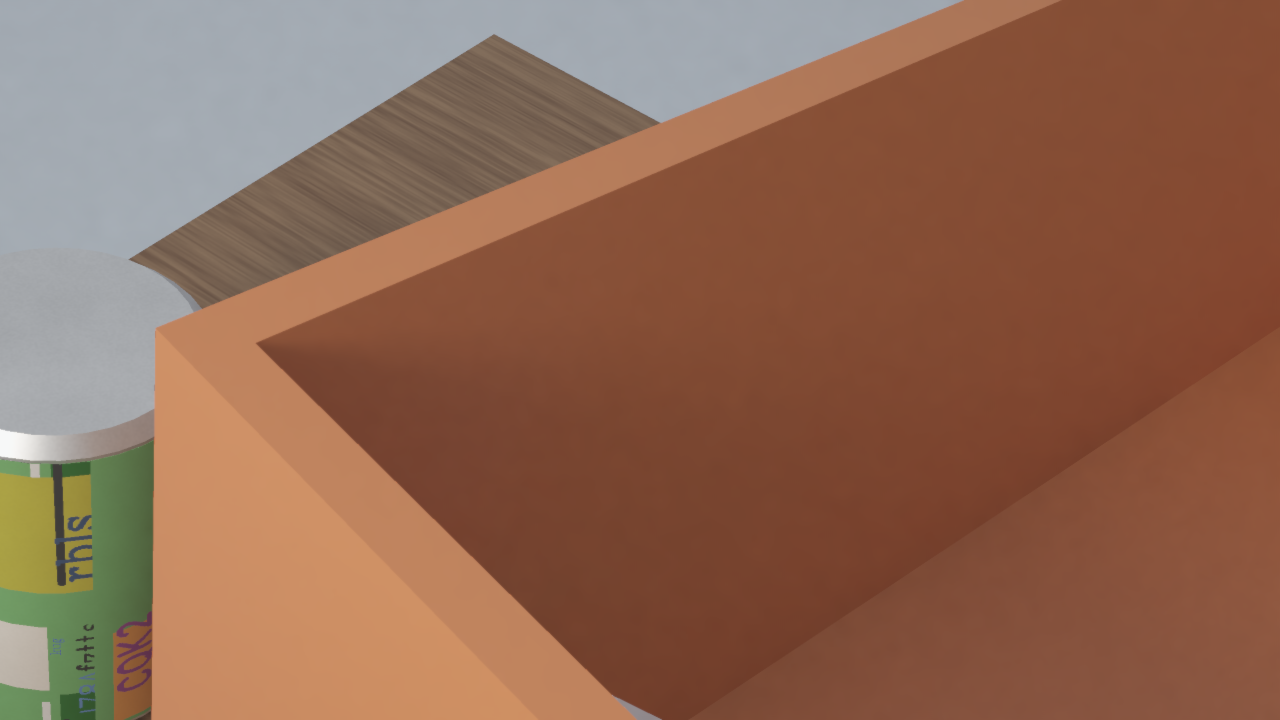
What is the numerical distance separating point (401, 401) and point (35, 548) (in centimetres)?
14.8

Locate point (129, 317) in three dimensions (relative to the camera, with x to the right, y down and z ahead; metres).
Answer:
(-0.123, -0.010, 0.471)

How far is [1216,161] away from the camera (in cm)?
57.4

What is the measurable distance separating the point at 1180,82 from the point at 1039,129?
0.067 meters

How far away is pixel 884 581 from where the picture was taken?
59.2 cm

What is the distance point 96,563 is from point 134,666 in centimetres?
4.5

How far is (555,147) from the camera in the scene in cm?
74.0

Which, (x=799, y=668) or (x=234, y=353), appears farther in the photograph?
(x=799, y=668)

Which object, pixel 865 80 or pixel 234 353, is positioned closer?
pixel 234 353

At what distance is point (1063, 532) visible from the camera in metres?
0.628

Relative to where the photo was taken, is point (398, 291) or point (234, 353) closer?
point (234, 353)

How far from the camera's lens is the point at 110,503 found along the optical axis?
0.453 meters

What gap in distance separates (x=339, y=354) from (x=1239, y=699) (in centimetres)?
36.1

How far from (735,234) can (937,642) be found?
225mm

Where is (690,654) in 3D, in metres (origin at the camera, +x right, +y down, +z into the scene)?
(0.013, 0.078, 0.519)

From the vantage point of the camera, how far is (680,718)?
0.541m

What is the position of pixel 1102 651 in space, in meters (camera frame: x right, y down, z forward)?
(0.140, 0.088, 0.593)

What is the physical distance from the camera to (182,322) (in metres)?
0.313

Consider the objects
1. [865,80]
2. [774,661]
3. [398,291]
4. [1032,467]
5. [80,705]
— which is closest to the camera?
[398,291]

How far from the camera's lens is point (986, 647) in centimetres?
58.6

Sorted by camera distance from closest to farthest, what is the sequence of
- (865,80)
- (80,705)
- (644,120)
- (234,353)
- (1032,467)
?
(234,353)
(865,80)
(80,705)
(1032,467)
(644,120)

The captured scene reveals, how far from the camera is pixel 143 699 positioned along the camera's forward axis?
1.671ft

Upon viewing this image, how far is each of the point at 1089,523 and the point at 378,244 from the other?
1.185 ft
